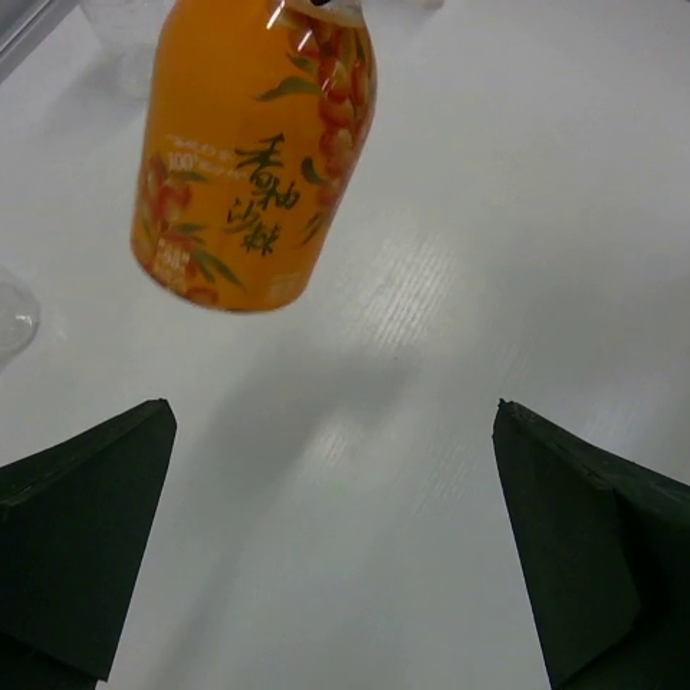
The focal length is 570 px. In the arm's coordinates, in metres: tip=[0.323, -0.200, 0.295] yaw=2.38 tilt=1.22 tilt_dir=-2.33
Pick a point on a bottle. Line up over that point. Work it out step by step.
Bottle: at (263, 97)
Spot straight below the gripper: (340, 504)
Error right in the picture ≈ -0.015 m
Error up in the picture ≈ 0.068 m
Picture right, in the arm's axes = (cos(yaw), sin(yaw)) = (cos(2.38), sin(2.38)) = (-0.724, 0.690)
Picture up, in the arm's axes = (-sin(yaw), cos(yaw)) = (-0.690, -0.724)
Move = error right * picture right + error up * picture up = -0.015 * (-0.724, 0.690) + 0.068 * (-0.690, -0.724) = (-0.036, -0.060) m
Target = tip + move = (0.323, -0.200) + (-0.036, -0.060) = (0.287, -0.260) m
Length of the move = sqrt((-0.036)^2 + (-0.060)^2) = 0.070 m
Lined up to begin with (within 0.02 m)? 0.070 >= 0.02, so no
